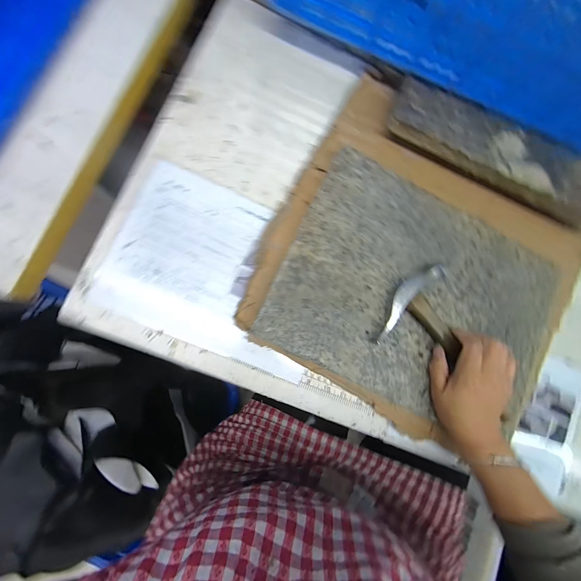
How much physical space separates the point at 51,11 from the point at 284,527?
26.50 inches

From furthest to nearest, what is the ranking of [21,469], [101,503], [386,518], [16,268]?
[101,503] > [21,469] > [386,518] > [16,268]

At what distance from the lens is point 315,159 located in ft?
1.292

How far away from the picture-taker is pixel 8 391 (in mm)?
498

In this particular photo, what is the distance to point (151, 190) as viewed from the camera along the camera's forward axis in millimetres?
354

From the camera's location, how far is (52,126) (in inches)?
13.75

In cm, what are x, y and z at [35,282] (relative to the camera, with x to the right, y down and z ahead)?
(-34.5, -1.1, 35.0)

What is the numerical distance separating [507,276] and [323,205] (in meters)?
0.301

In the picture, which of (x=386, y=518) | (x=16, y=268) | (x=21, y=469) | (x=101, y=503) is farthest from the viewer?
(x=101, y=503)

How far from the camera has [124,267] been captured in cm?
34.1

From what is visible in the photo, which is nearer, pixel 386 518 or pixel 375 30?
pixel 375 30

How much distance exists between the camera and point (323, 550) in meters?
0.222

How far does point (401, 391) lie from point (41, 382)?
2.361 feet

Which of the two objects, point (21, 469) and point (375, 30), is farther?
point (21, 469)

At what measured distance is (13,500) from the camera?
0.451m

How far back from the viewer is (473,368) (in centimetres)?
32.3

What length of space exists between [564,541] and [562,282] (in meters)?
0.352

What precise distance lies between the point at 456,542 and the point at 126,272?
25.42 inches

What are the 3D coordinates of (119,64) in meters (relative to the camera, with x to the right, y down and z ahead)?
(-0.257, -0.339, 0.396)

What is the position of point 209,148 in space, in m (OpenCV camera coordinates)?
(-0.116, -0.202, 0.376)

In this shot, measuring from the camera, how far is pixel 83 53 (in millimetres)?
370

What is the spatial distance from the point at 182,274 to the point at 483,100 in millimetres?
492

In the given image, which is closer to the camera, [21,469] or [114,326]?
[114,326]
